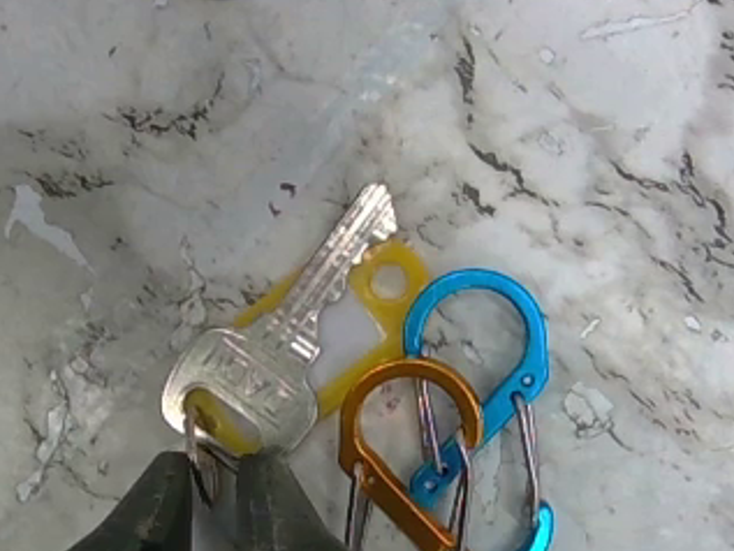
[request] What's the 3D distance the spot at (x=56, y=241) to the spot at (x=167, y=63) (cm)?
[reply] 3.6
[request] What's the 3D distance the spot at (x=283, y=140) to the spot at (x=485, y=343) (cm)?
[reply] 4.8
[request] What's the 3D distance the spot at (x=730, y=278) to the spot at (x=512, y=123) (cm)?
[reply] 4.3
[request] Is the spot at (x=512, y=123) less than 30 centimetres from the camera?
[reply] yes
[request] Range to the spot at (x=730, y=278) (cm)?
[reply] 15.3
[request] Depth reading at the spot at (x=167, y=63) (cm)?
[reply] 15.7
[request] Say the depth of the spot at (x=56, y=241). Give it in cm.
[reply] 15.5
